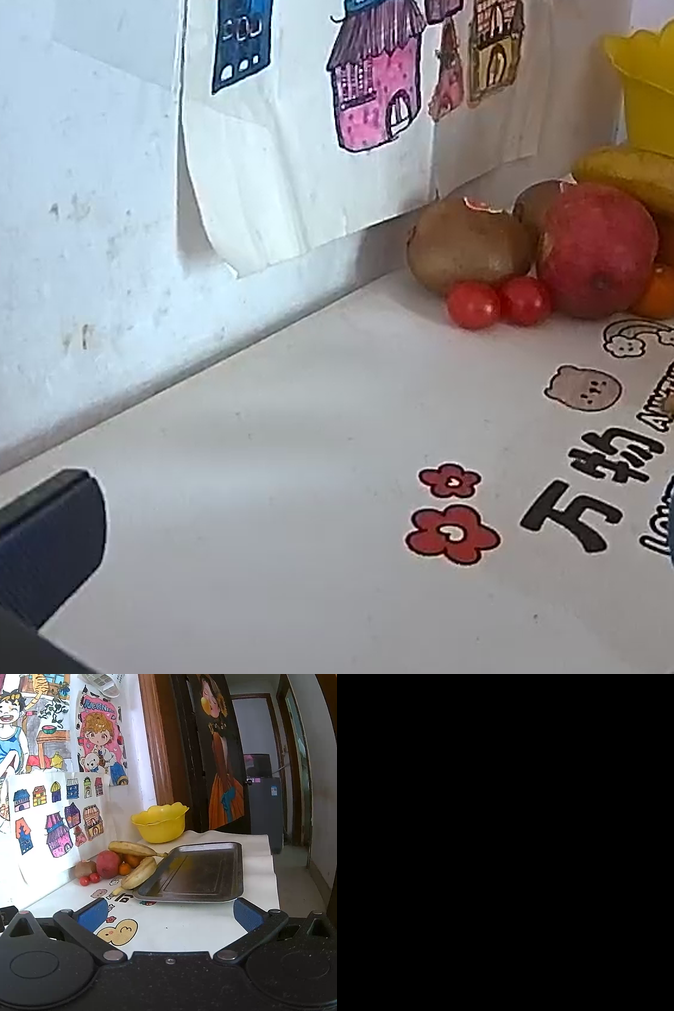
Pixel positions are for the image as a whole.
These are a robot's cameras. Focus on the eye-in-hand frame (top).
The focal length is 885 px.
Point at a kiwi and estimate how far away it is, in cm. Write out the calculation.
Pixel: (469, 246)
Edges: (407, 255), (529, 227)
Size in pixels = √((529 - 407)² + (255 - 227)²) = 125 px
Physical size ≈ 6.6 cm
Distance from the camera = focal length × physical size / size in pixels = 885 × 6.6 / 125 = 46.7 cm
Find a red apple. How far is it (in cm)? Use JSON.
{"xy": [597, 250], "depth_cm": 43.1}
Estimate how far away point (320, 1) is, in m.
0.384
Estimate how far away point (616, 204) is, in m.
0.439
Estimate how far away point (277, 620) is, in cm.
24.7
